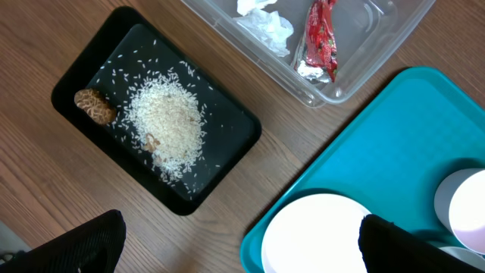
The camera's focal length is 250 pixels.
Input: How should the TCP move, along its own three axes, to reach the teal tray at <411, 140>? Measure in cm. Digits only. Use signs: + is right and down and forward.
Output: 25.5, 9.5, 25.9
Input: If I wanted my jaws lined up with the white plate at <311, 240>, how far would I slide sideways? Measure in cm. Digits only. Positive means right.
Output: 10.7
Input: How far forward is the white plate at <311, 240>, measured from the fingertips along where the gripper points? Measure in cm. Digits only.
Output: 20.7
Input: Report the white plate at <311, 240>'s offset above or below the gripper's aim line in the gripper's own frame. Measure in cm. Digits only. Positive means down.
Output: 24.4
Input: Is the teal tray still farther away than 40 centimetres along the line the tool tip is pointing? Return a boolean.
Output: False
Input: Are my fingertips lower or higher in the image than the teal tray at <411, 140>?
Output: Lower
